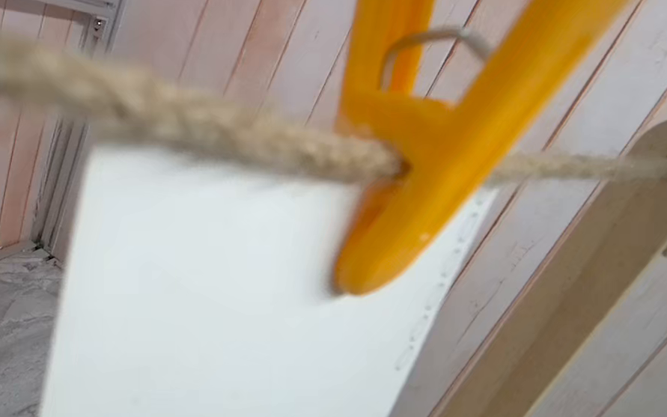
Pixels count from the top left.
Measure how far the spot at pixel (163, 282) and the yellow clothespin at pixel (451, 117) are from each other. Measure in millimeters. 41
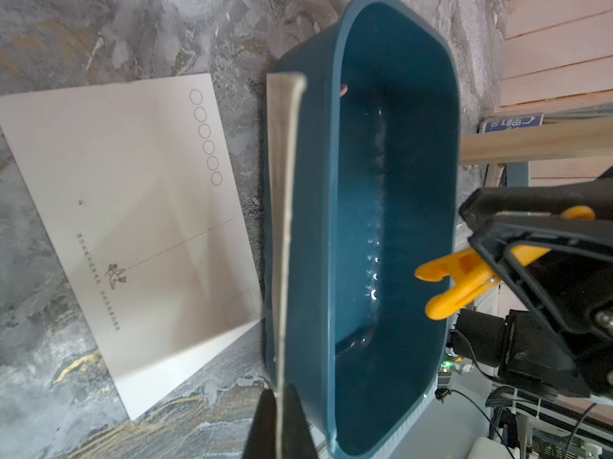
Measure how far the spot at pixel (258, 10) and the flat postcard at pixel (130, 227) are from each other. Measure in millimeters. 138
